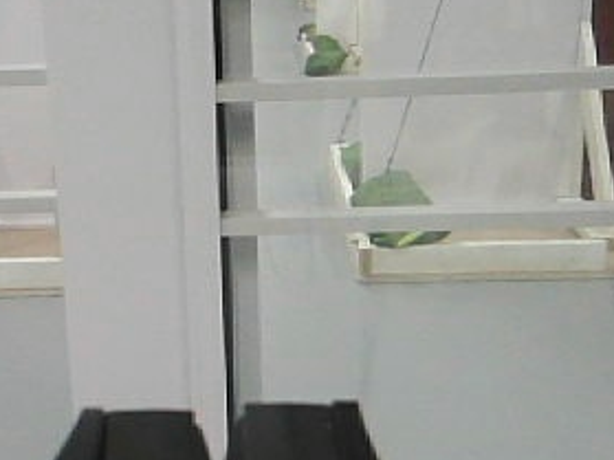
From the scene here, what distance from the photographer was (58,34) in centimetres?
48.1

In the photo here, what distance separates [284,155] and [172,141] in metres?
0.066

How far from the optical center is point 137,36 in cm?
46.9

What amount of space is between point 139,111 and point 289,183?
9.2 centimetres

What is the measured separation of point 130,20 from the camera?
0.467m

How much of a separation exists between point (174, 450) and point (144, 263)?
39.8cm

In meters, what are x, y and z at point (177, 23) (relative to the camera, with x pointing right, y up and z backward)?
(-0.056, 0.089, -0.464)

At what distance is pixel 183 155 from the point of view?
48.5 cm

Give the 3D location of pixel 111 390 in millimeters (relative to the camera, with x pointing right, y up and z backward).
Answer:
(-94, -77, -515)

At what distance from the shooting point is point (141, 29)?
0.468 meters

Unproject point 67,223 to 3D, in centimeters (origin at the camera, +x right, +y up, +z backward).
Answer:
(-10.9, 0.3, -48.4)

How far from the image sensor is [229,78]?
48.0cm

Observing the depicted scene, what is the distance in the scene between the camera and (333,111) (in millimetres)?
553

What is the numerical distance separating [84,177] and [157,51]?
6.5 centimetres

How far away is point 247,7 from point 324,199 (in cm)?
12.9

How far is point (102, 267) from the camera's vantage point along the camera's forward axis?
0.493 m

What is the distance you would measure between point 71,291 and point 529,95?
235mm

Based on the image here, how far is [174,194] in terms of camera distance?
19.38 inches
